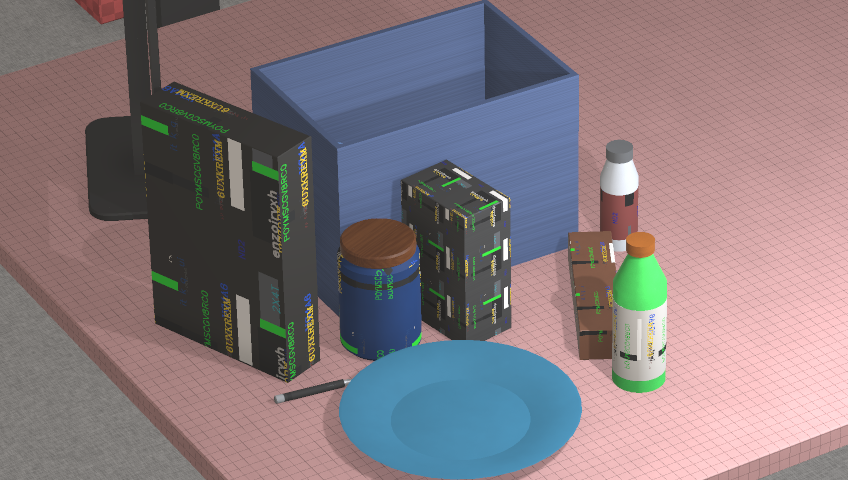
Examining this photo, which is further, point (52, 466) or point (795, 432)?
point (52, 466)

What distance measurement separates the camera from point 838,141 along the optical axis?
178.05 inches

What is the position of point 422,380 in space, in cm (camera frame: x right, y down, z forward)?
(-0.2, 14.9, 411.3)

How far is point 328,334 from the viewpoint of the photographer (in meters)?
4.202

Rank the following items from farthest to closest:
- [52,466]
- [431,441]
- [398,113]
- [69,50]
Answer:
[69,50] > [52,466] > [398,113] > [431,441]

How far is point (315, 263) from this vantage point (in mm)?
4091

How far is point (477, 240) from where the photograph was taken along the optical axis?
13.482ft

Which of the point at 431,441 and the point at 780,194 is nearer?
the point at 431,441

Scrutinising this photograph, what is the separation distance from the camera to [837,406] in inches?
160.20

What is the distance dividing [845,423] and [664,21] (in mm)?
873

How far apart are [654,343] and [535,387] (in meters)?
0.135

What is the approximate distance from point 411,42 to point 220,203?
0.387 meters

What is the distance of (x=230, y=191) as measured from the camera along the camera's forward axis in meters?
4.044

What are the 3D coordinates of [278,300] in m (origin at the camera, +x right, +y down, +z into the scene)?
(-0.153, 0.064, 4.073)

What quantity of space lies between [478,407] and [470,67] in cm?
49.6

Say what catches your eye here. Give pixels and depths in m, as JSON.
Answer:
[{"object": "bottle", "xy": [639, 318], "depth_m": 4.046}, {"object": "plate", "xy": [460, 409], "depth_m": 4.070}]

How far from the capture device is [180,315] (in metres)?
4.190

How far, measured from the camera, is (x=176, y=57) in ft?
15.482
